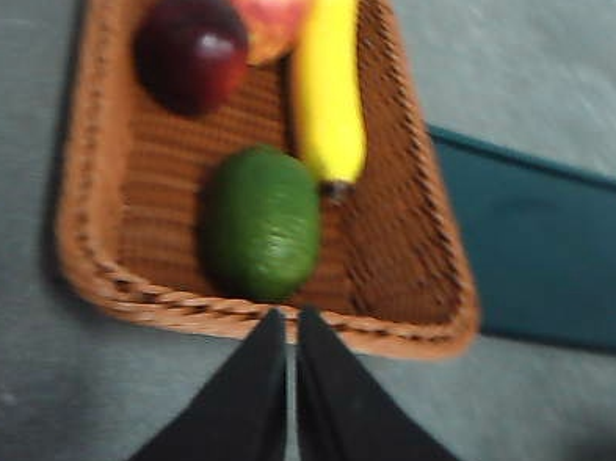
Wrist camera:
Operator: Does the basket seen at <124, 32> lie left or right of the jaws?
Robot: Left.
Operator: How far is it, along the gripper's heading, from the fingertips to the basket seen at <124, 32>? Roughly is fine. Don't use digits.
Robot: Twenty-seven centimetres.
